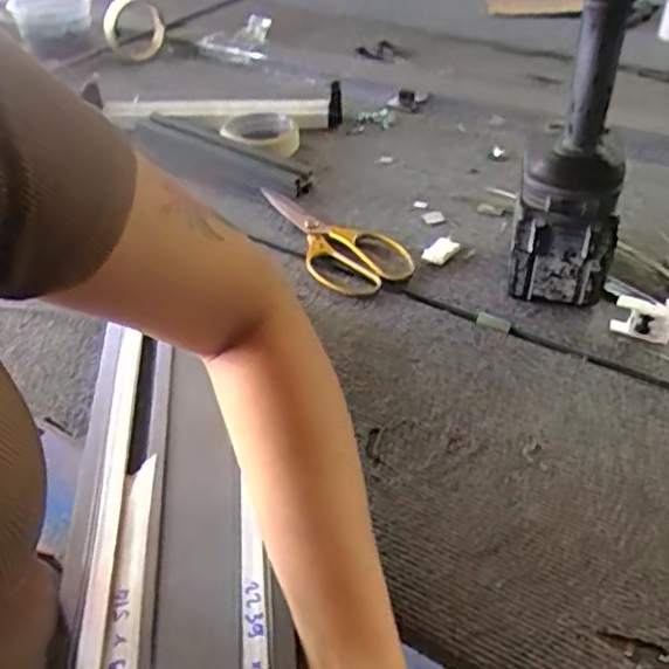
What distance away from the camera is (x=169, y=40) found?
1.163 meters

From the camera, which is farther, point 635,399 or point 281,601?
point 635,399

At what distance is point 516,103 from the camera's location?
91.7 centimetres

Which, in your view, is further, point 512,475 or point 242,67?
point 242,67

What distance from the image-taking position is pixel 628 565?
16.30 inches

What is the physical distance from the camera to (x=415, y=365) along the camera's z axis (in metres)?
0.547

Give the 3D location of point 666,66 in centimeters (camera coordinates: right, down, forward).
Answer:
(81.5, -66.0, 172.6)

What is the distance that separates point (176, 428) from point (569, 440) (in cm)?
26.7

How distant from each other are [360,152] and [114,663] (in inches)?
25.34

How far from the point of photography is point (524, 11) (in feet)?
5.472

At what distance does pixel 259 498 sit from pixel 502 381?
0.760 ft

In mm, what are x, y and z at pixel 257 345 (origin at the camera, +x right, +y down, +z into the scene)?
(-41, 6, 380)

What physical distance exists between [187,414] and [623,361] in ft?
1.087

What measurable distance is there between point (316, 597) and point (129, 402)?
0.194 metres

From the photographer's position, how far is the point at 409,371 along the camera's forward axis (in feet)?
1.773

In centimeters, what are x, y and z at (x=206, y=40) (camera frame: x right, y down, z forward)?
(-20.9, -48.0, 114.7)

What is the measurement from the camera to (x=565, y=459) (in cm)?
47.1

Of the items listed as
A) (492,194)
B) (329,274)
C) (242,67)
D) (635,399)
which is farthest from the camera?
(242,67)

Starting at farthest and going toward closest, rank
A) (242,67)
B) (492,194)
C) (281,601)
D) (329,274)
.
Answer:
(242,67)
(492,194)
(329,274)
(281,601)

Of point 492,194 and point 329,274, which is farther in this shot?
point 492,194

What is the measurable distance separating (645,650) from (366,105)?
0.757 meters

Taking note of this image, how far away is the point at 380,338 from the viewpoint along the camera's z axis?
570 millimetres

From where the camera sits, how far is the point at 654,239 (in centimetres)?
68.8
